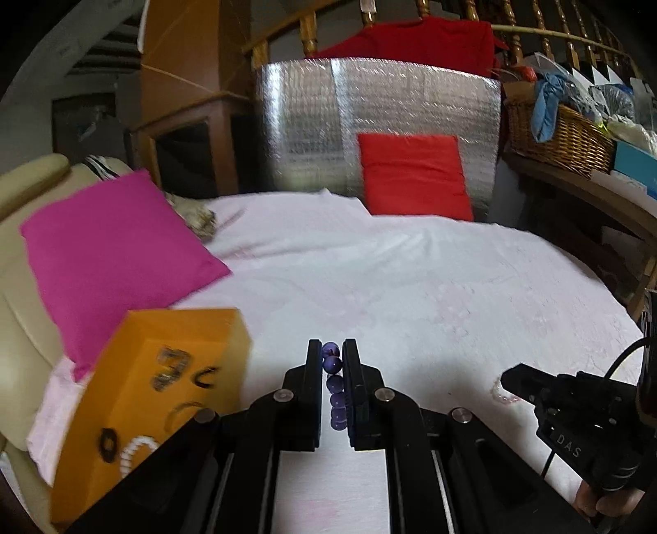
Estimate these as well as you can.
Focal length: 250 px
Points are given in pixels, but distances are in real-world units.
The vector from pixel (365, 240) to pixel (251, 100) has a length of eighty centimetres.
The scene depth at pixel (230, 225) is fifty-nine centimetres.
Pixel (285, 362) appears at a camera distance of thirty centimetres.
distance from pixel (230, 225) to pixel (352, 185) is roughly sixty centimetres
Looking through the camera, pixel (352, 185) is about one hundred centimetres away.
Pixel (419, 210) and pixel (365, 240) differ in depth, and the closer of them is pixel (365, 240).
The camera sees pixel (251, 100) at a depth of eighty-one centimetres.
